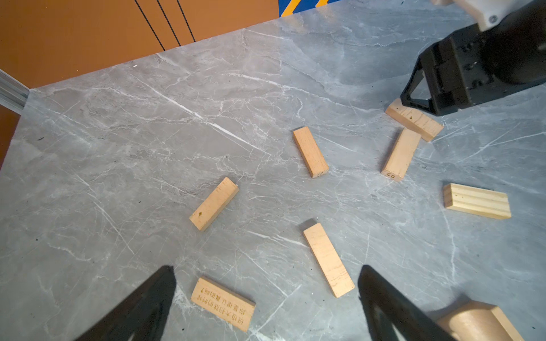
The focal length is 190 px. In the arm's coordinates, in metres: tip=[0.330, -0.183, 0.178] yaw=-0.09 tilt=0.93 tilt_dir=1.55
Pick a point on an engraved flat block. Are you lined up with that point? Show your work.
Engraved flat block: pixel (222, 304)
Going straight down, the gripper lands at: (277, 272)
Error right in the image ≈ -0.065 m
Error up in the image ≈ -0.030 m
Image right, in the arm's axes = (cos(yaw), sin(yaw)) = (cos(-0.09), sin(-0.09)) = (0.996, -0.090)
Image up, in the arm's axes = (-sin(yaw), cos(yaw)) = (0.090, 0.996)
Move = error right × image right + error up × image up = -0.065 × (0.996, -0.090) + (-0.030) × (0.090, 0.996) = (-0.067, -0.024) m
Goal = tip + move = (0.330, -0.183) + (-0.067, -0.024) = (0.263, -0.207) m
Distance to move = √((-0.067)² + (-0.024)²) = 0.071 m
Lined up (within 0.02 m)? 0.071 ≥ 0.02, so no
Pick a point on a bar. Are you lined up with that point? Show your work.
Bar: pixel (328, 259)
Going straight down, the gripper lands at: (277, 272)
Error right in the image ≈ 0.062 m
Error up in the image ≈ 0.013 m
Image right, in the arm's axes = (cos(yaw), sin(yaw)) = (cos(-0.09), sin(-0.09)) = (0.996, -0.090)
Image up, in the arm's axes = (-sin(yaw), cos(yaw)) = (0.090, 0.996)
Move = error right × image right + error up × image up = 0.062 × (0.996, -0.090) + 0.013 × (0.090, 0.996) = (0.063, 0.007) m
Goal = tip + move = (0.330, -0.183) + (0.063, 0.007) = (0.393, -0.176) m
Distance to move = √(0.063² + 0.007²) = 0.063 m
Lined up (within 0.02 m)? 0.063 ≥ 0.02, so no
